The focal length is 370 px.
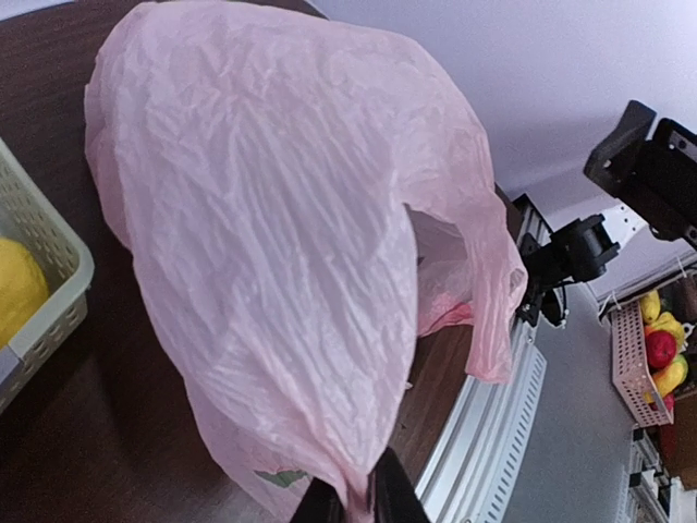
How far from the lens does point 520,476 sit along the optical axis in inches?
13.88

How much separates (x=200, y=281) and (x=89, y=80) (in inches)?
14.01

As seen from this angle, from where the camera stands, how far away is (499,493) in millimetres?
326

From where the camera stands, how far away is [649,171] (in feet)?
0.597

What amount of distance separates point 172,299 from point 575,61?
27.48 inches

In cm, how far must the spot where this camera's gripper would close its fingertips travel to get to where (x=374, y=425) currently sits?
1.8

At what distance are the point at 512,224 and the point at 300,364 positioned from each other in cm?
60.7

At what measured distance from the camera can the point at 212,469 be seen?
209mm

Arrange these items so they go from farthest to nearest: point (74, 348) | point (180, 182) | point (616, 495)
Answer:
point (616, 495) → point (74, 348) → point (180, 182)

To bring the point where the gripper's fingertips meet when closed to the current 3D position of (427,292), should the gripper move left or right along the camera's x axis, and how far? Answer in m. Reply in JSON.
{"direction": "right", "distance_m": 0.064}

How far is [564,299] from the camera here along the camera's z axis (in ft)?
1.924

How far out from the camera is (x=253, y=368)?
8.6cm

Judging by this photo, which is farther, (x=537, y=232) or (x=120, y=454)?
(x=537, y=232)

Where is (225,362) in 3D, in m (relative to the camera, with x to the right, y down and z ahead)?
(-0.033, 0.023, 0.087)

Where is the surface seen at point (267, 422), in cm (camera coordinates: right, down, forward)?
(-2.2, 3.6, 8.1)

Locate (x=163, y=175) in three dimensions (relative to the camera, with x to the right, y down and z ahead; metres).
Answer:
(-0.064, -0.032, 0.107)

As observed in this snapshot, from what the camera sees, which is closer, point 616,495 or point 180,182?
point 180,182

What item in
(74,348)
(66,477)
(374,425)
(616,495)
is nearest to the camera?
(374,425)

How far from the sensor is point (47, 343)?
0.524 feet

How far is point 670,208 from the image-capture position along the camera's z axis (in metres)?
0.171

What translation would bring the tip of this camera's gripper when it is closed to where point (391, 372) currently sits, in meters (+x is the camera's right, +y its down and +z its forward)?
(0.008, -0.027, 0.001)

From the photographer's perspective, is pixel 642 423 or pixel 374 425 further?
pixel 642 423

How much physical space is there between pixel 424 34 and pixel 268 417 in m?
0.730

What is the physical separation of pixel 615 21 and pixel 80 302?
78.2cm

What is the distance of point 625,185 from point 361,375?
8.69 inches

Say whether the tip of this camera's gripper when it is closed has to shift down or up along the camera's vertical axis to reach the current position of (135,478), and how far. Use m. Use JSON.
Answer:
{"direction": "down", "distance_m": 0.078}

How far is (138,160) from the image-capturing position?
0.109m
